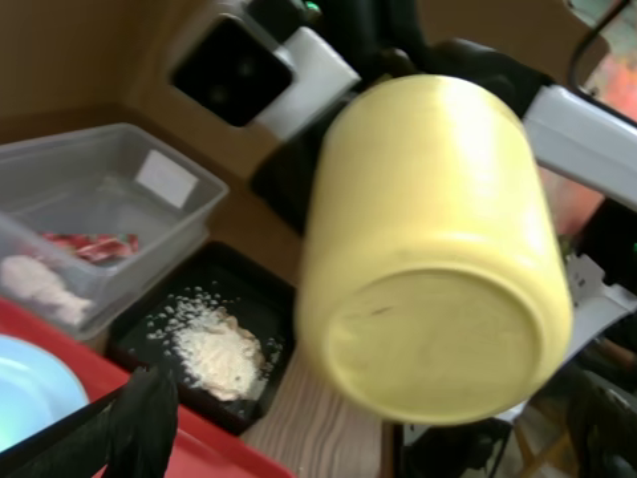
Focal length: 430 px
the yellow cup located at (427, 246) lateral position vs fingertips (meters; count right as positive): 0.013
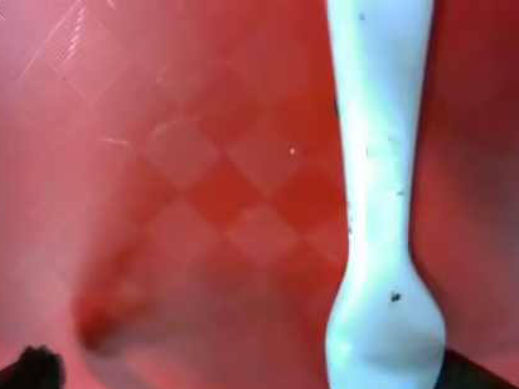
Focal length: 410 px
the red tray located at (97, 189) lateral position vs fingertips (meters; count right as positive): -0.031
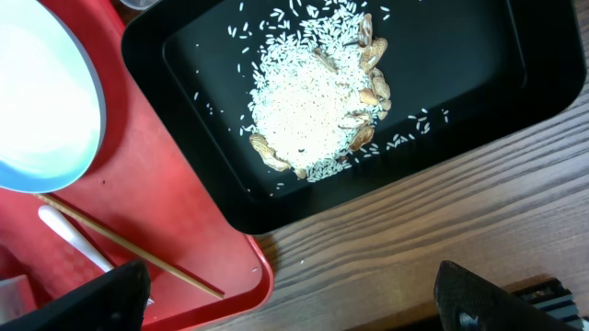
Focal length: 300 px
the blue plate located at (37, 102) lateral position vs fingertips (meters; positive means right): -0.230
